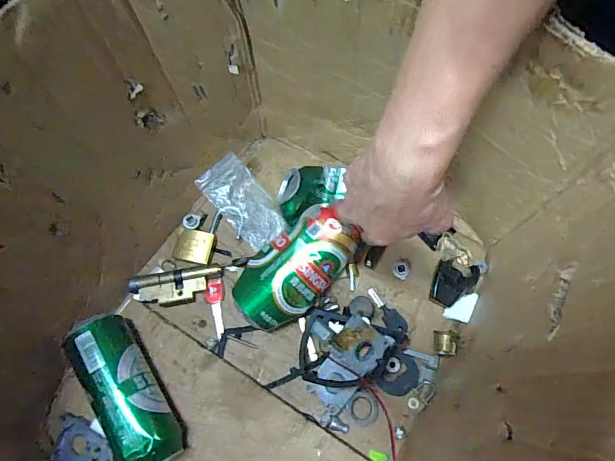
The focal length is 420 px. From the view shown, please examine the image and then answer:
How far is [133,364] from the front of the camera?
1.457ft

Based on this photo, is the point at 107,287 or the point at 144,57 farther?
the point at 107,287

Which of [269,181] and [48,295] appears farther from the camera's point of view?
[269,181]

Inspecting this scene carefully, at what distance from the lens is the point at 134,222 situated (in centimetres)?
51.0

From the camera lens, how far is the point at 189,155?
53.3 centimetres

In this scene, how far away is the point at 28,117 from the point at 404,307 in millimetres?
427

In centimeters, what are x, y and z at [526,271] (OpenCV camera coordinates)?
(20.6, 3.9, 39.6)

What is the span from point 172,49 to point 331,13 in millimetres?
157

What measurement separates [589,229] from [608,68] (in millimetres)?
113

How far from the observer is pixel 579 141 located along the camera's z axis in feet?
1.060

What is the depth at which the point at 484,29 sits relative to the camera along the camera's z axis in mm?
234

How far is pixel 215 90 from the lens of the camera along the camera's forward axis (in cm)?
48.5

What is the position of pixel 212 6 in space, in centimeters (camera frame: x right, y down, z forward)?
(-8.6, -20.3, 38.2)

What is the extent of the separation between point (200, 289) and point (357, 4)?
35.8 centimetres

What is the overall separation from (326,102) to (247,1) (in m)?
0.153

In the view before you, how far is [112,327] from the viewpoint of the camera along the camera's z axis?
45.6cm

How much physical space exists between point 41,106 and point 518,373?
0.419 m

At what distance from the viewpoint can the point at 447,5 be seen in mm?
233

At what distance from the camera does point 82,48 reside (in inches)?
13.40

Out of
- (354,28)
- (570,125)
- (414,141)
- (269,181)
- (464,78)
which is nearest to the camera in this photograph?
(464,78)

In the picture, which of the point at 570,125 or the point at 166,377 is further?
the point at 166,377

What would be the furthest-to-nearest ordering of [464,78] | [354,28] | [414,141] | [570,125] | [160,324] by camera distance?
[160,324] → [354,28] → [570,125] → [414,141] → [464,78]

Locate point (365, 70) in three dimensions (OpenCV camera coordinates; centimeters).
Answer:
(5.8, -15.9, 41.9)
